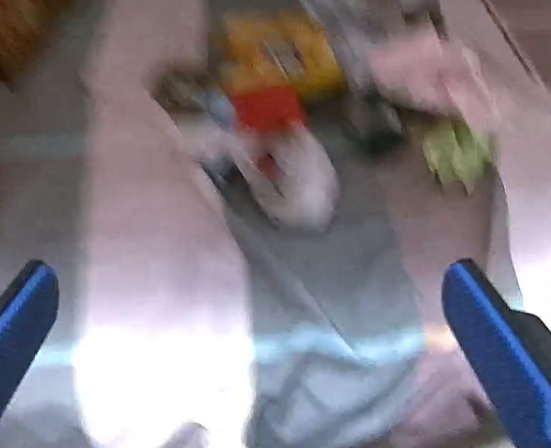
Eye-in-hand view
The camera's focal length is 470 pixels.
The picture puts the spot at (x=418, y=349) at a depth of 33.9 centimeters.
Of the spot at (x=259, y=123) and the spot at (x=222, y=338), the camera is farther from the spot at (x=259, y=123).
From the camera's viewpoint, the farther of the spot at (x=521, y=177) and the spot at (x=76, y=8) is the spot at (x=76, y=8).
